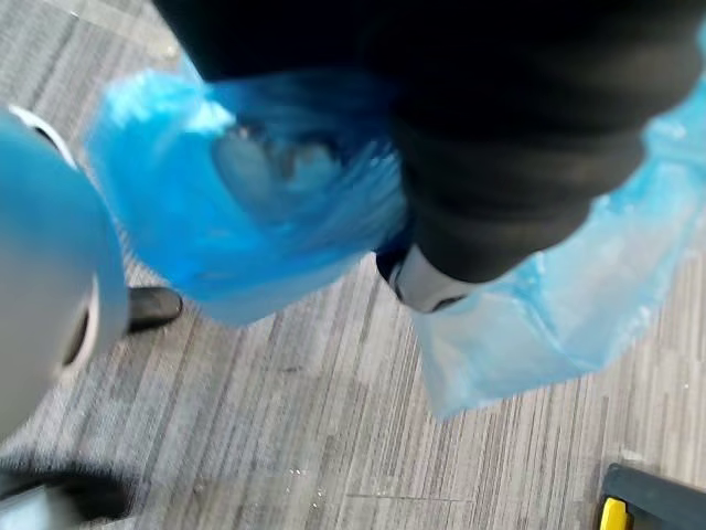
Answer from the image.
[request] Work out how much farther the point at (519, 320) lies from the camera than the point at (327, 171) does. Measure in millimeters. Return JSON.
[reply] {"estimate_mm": 77}
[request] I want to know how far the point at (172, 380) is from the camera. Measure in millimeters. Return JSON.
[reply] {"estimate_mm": 518}
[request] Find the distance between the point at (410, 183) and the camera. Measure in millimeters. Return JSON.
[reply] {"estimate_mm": 72}
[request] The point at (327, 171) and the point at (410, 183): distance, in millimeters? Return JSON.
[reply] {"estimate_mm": 19}
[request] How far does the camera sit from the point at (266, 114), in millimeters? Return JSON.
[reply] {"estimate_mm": 64}
